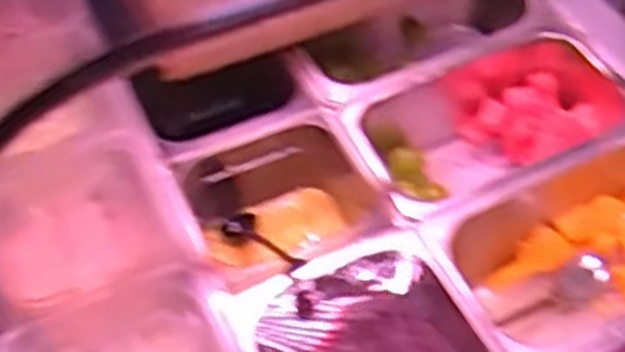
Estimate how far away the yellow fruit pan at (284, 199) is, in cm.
81.3
